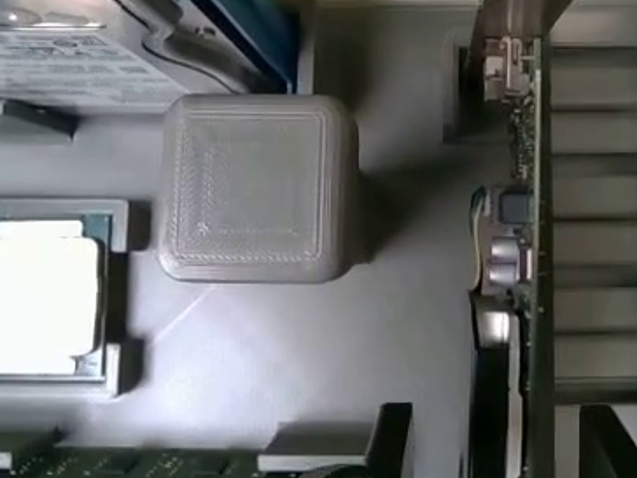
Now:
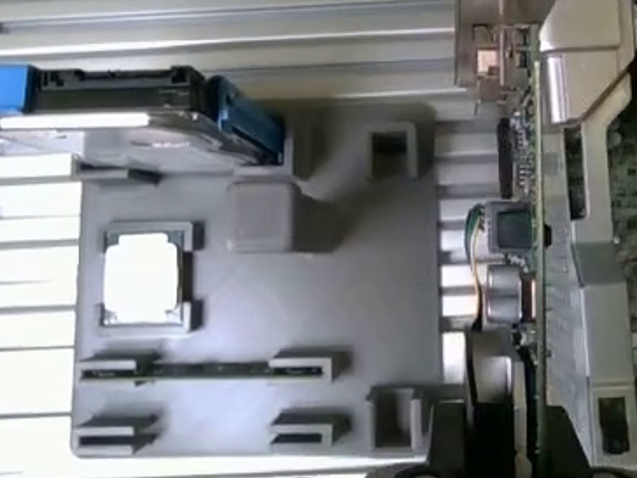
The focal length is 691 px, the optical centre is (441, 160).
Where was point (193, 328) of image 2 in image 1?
[124, 387]
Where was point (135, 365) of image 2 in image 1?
[11, 459]
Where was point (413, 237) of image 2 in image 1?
hidden
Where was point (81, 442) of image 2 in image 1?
out of view
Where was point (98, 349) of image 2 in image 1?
out of view
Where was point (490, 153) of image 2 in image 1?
out of view
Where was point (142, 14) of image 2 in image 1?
out of view
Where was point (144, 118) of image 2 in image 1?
out of view
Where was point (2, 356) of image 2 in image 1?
out of view
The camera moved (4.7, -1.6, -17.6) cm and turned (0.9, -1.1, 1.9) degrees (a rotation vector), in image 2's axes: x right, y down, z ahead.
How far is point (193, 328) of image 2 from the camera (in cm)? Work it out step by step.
Match in image 1: (124, 387)
Lens distortion: small
With the camera's turn undone = (124, 387) rotated by (-0.9, 1.1, -1.9) degrees = (146, 407)
Parallax in y = 407 - 328 = 79 px
Pixels from centre = 407 - 160 = 247 px
Depth = (focal length × move down - pixels from centre × move ahead) / parallax = (691 × (-1.6) - 247 × (-17.6)) / 79 = (-1105.6 - (-4347.2)) / 79 = 3241.6 / 79 = 41.0 cm
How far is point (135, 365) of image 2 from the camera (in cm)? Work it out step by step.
Match in image 1: (11, 459)
Lens distortion: small
With the camera's turn undone = (11, 459) rotated by (-0.9, 1.1, -1.9) degrees = (36, 482)
Parallax in y = 482 - 365 = 117 px
Pixels from centre = 482 - 160 = 322 px
Depth = (focal length × move down - pixels from centre × move ahead) / parallax = (691 × (-1.6) - 322 × (-17.6)) / 117 = (-1105.6 - (-5667.2)) / 117 = 4561.6 / 117 = 39.0 cm
